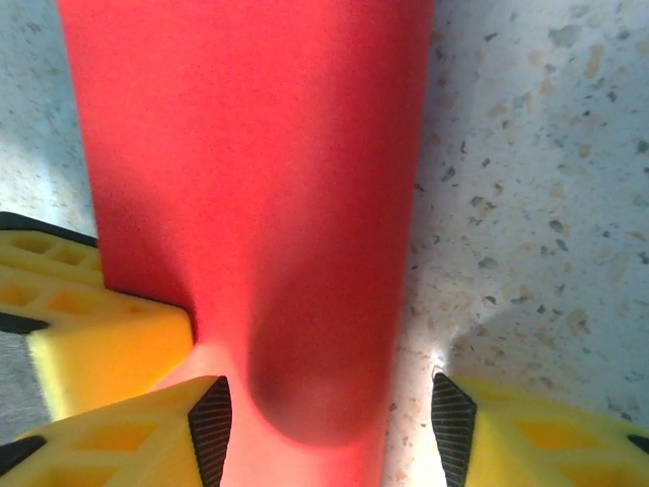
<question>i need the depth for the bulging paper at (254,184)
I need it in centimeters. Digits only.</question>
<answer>8.7</answer>
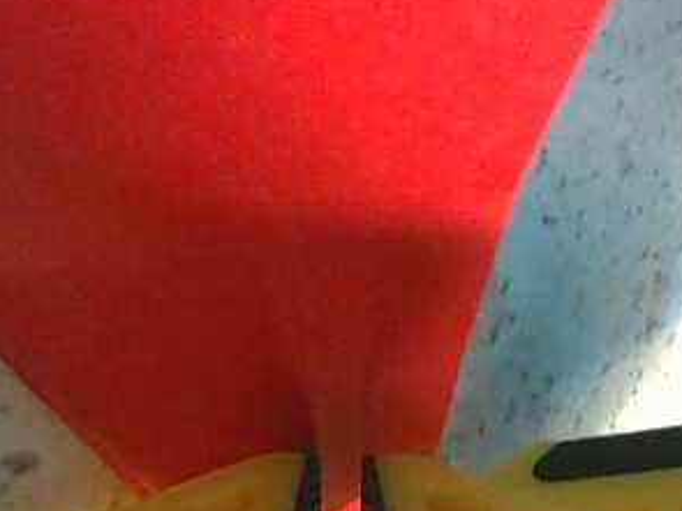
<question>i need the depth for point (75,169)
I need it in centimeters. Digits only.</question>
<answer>6.6</answer>
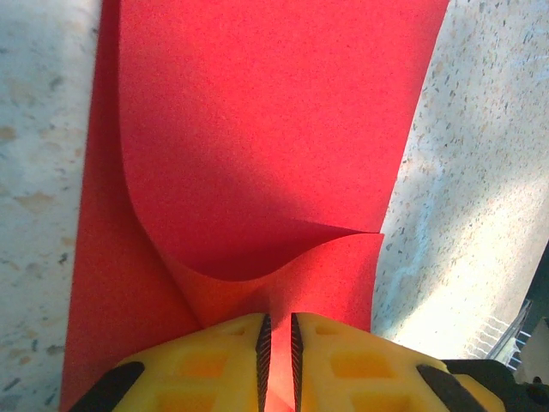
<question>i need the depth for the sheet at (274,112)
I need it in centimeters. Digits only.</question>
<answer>7.3</answer>
